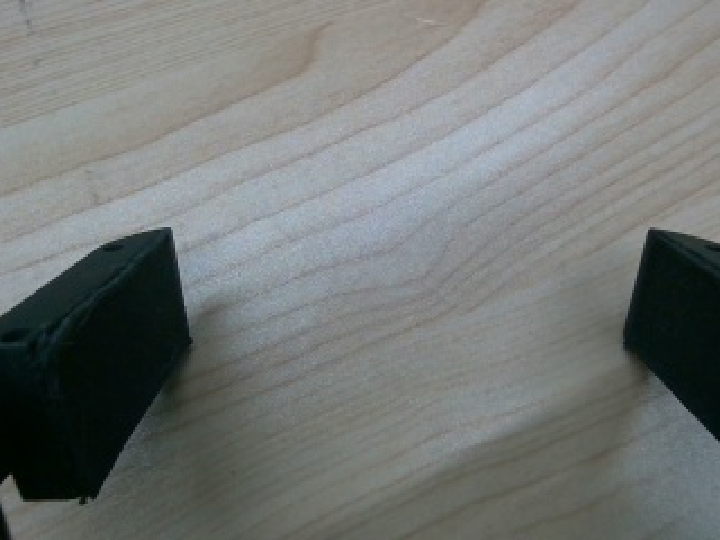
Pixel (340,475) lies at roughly 0.088 meters from the camera.
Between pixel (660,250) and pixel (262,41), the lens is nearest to pixel (660,250).
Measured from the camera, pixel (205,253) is 0.105 meters away.
